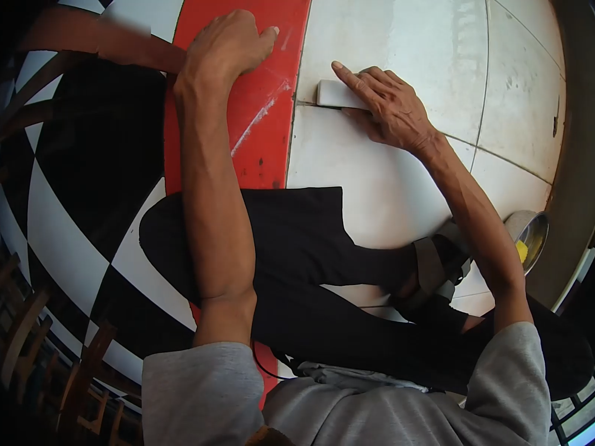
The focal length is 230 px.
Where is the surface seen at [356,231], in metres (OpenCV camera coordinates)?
(0.098, 0.014, 0.375)

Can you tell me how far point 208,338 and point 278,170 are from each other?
9.52 inches

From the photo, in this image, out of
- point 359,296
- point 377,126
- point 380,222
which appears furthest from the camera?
point 359,296

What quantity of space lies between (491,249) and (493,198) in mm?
243

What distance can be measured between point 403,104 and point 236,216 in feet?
0.766

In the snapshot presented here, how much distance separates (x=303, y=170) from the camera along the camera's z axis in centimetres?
34.6

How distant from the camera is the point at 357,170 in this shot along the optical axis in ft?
1.126

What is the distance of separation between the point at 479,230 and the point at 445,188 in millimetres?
76

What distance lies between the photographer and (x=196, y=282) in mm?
234

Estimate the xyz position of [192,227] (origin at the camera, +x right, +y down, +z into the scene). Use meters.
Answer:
(-0.103, 0.003, 0.207)

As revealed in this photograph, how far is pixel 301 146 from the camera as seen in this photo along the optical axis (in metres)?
0.330

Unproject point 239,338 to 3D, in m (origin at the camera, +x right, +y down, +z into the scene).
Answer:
(-0.062, 0.118, 0.208)

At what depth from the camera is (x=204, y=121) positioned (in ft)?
0.517

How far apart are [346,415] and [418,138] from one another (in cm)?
34.3

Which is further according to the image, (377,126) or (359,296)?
(359,296)

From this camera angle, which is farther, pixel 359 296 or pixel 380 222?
pixel 359 296

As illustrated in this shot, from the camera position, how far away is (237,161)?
0.320m

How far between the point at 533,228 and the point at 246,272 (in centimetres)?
71.2

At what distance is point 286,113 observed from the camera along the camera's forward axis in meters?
0.294

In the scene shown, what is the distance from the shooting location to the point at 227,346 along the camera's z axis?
0.612 feet

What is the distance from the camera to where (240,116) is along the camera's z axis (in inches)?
11.54

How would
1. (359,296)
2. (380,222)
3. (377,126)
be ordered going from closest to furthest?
(377,126) < (380,222) < (359,296)
